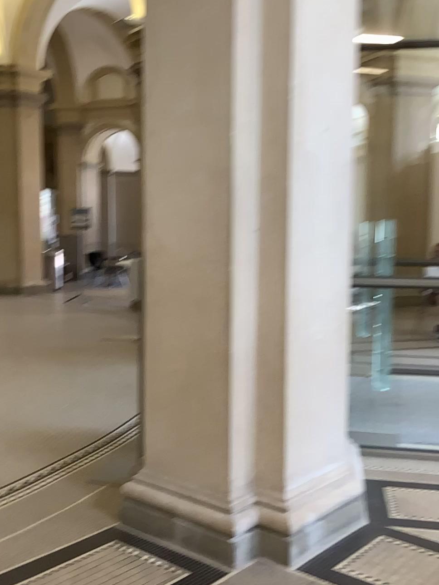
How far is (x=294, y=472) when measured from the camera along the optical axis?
339cm

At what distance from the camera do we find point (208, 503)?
3.31 meters

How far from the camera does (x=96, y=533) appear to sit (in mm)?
3472

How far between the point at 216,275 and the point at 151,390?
70 centimetres

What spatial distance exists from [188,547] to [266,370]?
2.87 ft

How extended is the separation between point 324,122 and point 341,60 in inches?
11.9

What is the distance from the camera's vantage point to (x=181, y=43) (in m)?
3.26

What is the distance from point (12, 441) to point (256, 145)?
2698 millimetres

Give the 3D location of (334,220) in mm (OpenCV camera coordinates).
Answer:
(534, -333, 3391)

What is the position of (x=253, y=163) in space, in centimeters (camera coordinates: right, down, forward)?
(15, -58, 324)

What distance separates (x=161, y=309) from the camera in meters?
3.46

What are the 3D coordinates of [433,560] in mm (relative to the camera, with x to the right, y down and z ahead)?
(946, 1188, 3261)

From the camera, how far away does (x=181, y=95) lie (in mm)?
3283

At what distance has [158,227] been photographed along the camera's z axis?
3.44 m

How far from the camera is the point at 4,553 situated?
10.6 feet

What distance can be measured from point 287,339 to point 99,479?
1575 mm

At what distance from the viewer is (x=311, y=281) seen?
3.34 m
